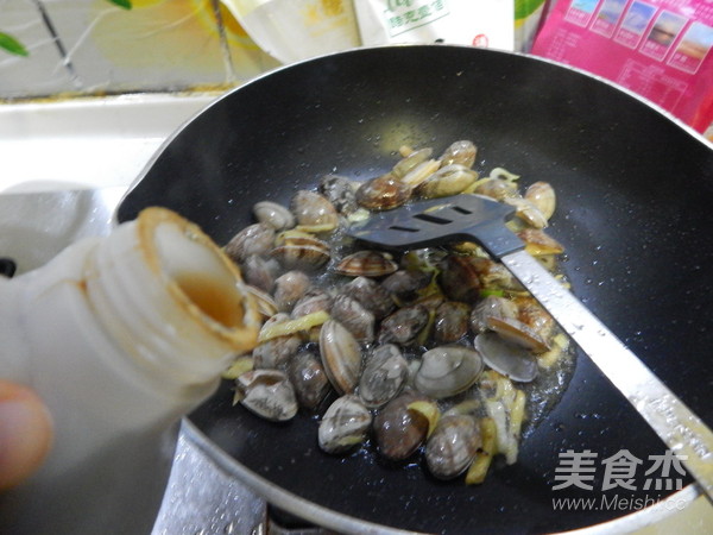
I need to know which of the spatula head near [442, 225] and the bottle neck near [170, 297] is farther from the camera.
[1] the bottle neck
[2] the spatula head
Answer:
[2]
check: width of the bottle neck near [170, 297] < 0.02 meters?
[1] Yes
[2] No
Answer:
[2]
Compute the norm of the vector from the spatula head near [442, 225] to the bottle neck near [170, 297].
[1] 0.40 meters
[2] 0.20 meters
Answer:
[2]
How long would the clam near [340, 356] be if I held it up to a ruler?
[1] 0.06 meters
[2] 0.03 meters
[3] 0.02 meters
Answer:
[2]
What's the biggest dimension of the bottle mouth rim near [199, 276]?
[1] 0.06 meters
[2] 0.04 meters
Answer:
[2]
